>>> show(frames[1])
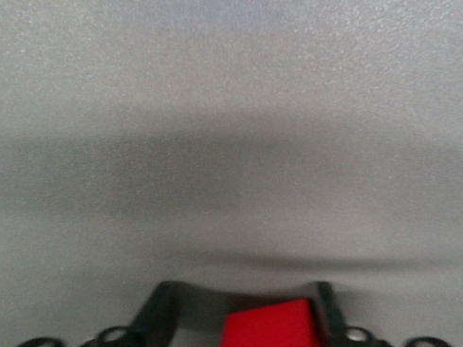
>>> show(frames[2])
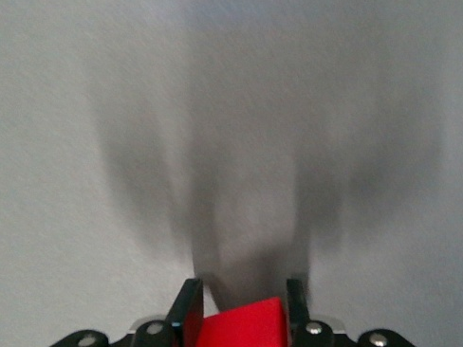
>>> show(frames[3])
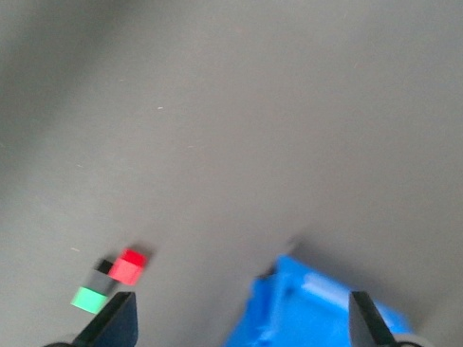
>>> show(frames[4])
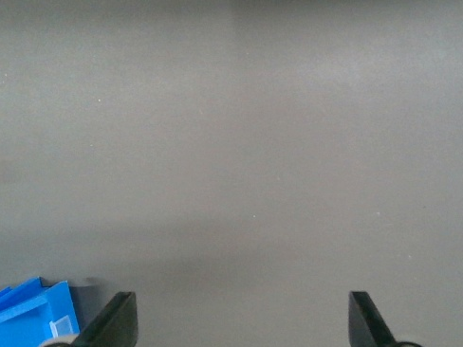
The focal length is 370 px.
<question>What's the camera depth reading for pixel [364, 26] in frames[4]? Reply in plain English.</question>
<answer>0.503 m, roughly.</answer>
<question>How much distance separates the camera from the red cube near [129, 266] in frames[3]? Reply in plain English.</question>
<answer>Maybe 0.573 m.</answer>
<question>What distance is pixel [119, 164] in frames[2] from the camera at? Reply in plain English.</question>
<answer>It's 0.155 m away.</answer>
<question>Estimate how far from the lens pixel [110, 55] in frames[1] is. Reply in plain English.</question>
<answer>0.131 m.</answer>
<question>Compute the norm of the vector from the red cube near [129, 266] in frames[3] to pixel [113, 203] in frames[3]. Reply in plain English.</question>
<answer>I'd say 0.100 m.</answer>
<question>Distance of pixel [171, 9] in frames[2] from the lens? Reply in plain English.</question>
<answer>0.141 m or so.</answer>
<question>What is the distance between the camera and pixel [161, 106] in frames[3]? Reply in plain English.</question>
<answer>0.535 m, roughly.</answer>
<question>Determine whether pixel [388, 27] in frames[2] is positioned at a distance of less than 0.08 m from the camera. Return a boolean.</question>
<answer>false</answer>
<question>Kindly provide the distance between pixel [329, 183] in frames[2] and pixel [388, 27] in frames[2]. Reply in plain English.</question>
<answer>Straight line: 0.067 m.</answer>
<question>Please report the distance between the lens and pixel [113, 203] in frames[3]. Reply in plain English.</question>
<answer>Looks like 0.570 m.</answer>
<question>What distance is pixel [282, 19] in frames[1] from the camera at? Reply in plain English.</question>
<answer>That's 0.123 m.</answer>
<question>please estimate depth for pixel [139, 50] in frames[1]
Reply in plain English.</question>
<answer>Looks like 0.130 m.</answer>
